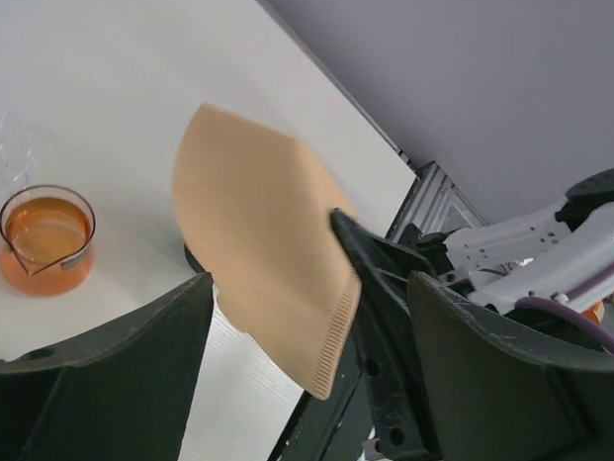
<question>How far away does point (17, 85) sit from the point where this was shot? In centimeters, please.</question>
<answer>Around 48.7 cm.</answer>
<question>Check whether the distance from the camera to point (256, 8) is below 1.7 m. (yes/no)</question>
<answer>yes</answer>
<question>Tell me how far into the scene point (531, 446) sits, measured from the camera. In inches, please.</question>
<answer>Close to 2.7 in.</answer>
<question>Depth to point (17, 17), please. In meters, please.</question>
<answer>Depth: 0.514 m.</answer>
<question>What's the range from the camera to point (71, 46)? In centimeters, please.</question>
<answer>Estimated at 54.0 cm.</answer>
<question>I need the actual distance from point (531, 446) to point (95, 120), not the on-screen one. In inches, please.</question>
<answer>It's about 23.3 in.</answer>
